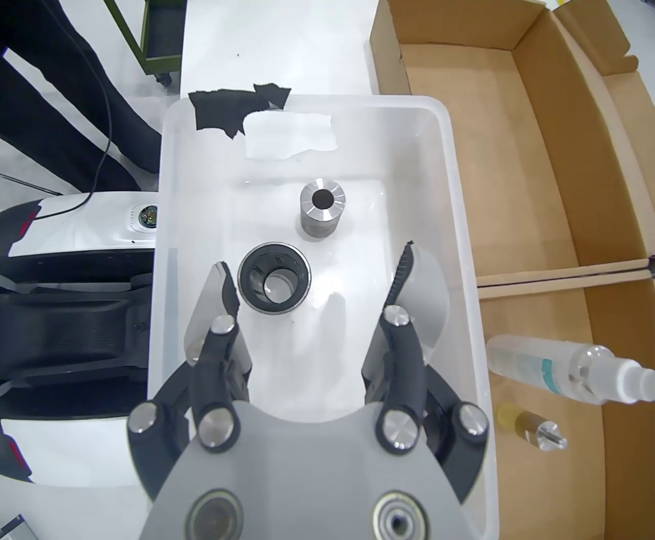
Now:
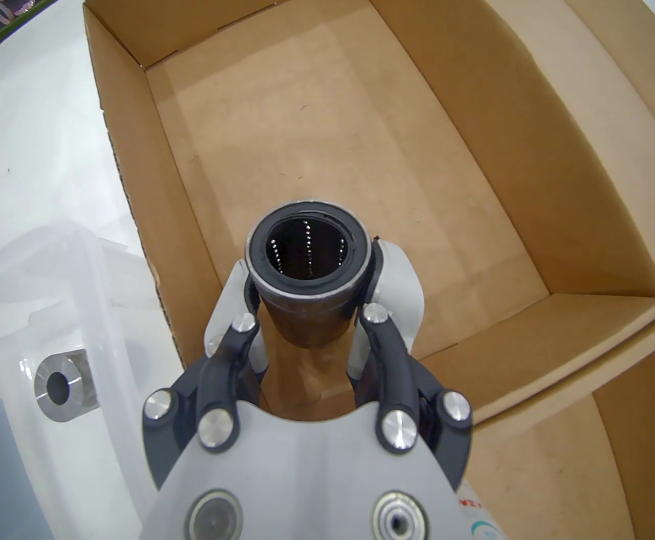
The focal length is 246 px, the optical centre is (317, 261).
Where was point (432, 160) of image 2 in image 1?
[535, 171]
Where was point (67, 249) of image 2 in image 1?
[437, 115]
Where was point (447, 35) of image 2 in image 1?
[567, 109]
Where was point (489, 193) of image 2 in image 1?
[560, 201]
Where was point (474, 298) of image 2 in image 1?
[541, 253]
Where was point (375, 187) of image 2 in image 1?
[503, 172]
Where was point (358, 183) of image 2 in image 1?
[494, 166]
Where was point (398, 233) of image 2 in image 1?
[510, 202]
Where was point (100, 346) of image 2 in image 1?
[451, 162]
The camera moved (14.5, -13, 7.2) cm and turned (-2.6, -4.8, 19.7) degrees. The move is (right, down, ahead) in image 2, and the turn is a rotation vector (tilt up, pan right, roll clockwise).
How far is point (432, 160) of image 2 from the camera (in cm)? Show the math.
Match in image 1: (535, 171)
Lens distortion: too large to triangulate
Depth: about 16.8 cm
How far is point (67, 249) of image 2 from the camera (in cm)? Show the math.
Match in image 1: (437, 115)
Lens distortion: too large to triangulate
Depth: about 8.2 cm
